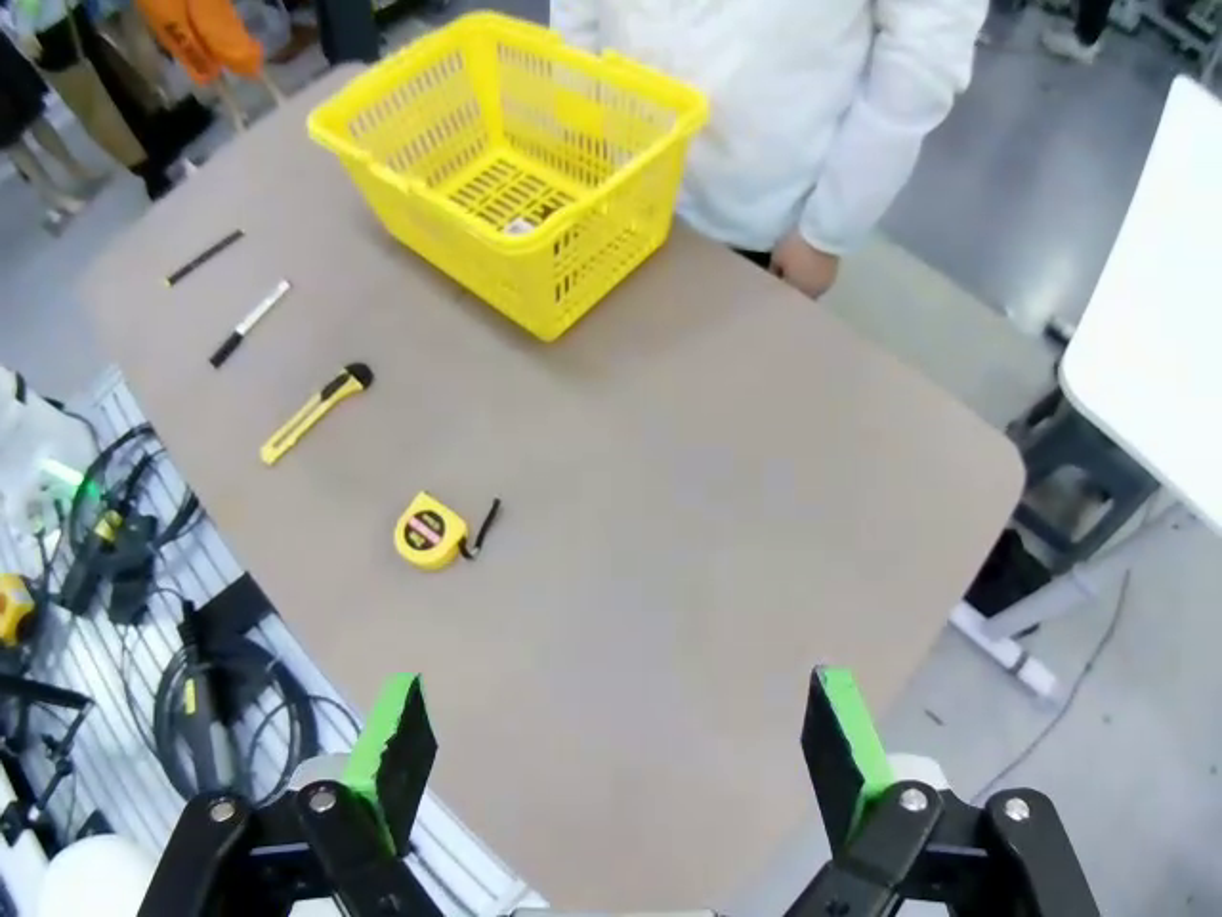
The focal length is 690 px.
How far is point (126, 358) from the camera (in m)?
0.743
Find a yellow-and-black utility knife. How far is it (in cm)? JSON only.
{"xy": [316, 411], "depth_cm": 66.8}
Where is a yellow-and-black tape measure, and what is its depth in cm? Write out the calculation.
Pixel: (436, 528)
Edges: (398, 528), (484, 536)
Size in the image = sqrt((484 - 398)^2 + (536 - 528)^2) = 86 px
True size: about 7.7 cm
Distance from the camera = focal length * true size / size in the image = 690 * 7.7 / 86 = 61.8 cm
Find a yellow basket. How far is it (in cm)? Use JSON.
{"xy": [506, 161], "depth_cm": 80.8}
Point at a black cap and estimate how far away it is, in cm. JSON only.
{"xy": [252, 319], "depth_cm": 73.5}
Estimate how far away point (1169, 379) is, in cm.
64.9
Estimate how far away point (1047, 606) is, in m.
1.095
